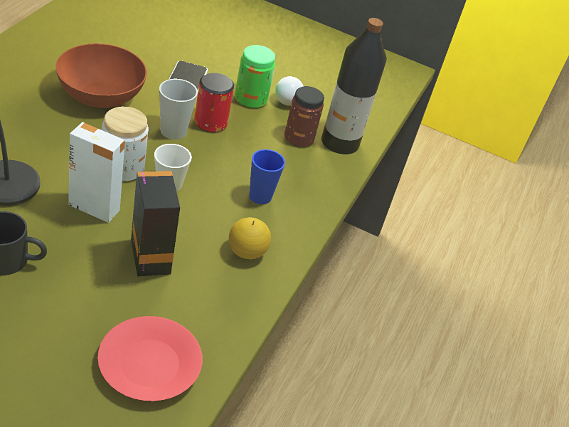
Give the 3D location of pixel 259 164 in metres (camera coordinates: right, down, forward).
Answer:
(-0.051, -0.098, 1.703)

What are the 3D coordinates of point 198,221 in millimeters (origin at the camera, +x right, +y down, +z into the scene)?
(-166, 16, 1647)

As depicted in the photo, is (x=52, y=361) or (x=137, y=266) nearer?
(x=52, y=361)

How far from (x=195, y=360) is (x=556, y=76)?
1.865m

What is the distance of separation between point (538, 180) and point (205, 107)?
1.594 meters

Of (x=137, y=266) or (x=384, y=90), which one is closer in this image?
(x=137, y=266)

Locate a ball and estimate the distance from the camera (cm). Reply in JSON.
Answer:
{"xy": [287, 90], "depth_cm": 192.8}

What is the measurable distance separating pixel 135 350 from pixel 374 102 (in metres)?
0.938

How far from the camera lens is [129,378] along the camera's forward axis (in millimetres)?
1357

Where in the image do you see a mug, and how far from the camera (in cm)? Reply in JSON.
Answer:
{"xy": [17, 249], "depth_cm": 143.9}

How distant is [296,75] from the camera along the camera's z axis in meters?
2.074

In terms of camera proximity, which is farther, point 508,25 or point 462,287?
point 508,25

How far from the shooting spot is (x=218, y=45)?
2103 mm

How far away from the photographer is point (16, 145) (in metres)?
1.707

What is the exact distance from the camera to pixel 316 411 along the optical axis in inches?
83.53

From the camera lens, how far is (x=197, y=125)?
6.073 feet

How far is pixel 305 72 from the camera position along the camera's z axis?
209.0cm

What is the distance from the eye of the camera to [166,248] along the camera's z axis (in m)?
1.485

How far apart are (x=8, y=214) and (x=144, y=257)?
0.246 m
